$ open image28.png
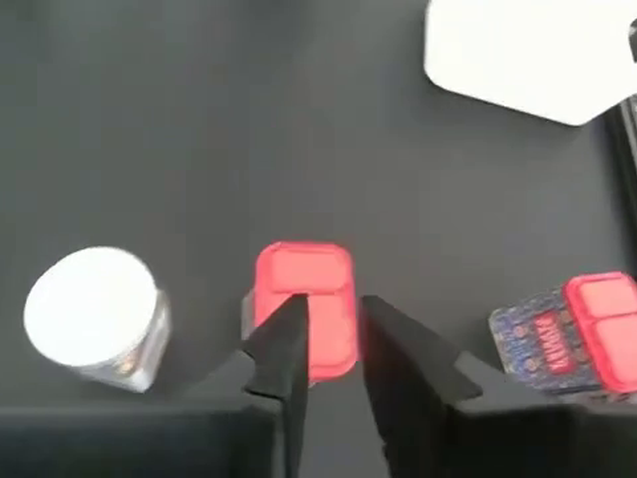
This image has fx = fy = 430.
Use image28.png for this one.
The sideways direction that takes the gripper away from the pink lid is left.
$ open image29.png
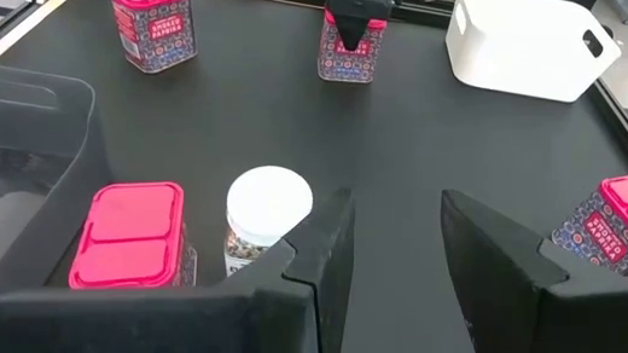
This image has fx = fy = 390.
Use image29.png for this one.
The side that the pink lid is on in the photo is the left.
